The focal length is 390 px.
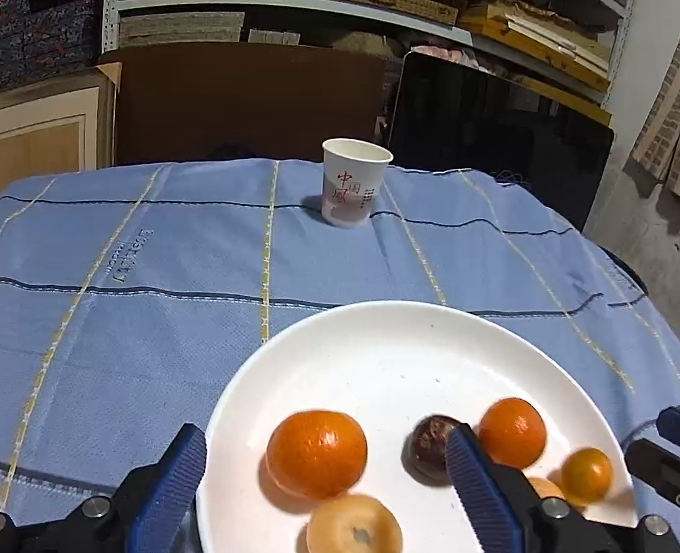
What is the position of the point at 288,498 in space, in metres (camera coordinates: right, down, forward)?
(-0.025, 0.108, 0.165)

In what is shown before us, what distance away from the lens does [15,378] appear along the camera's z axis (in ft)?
0.612

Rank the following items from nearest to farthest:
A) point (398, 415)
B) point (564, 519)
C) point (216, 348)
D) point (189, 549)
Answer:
point (564, 519) < point (189, 549) < point (398, 415) < point (216, 348)

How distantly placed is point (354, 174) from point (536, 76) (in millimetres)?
1362

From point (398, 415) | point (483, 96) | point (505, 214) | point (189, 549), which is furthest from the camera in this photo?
point (483, 96)

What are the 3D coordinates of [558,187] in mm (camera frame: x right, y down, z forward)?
(895, -391, 1383)

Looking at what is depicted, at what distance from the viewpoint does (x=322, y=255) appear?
365mm

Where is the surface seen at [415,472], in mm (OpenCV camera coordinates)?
(43, 107, 190)

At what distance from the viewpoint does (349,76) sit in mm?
1115

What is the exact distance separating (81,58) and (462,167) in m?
1.335

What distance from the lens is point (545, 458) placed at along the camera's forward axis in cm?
20.8

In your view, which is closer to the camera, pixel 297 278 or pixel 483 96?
pixel 297 278

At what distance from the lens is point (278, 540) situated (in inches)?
5.76

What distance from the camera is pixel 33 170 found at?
2.934ft

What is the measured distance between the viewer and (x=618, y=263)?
4.319ft

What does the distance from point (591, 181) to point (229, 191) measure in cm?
159.1

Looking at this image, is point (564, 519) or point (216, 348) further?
point (216, 348)

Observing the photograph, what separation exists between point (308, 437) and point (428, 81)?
1.189 metres

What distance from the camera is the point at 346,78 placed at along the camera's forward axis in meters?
1.117

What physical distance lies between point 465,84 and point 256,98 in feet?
2.156

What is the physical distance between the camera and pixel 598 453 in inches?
6.78

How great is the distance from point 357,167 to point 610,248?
1.586 metres

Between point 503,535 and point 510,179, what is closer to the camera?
point 503,535
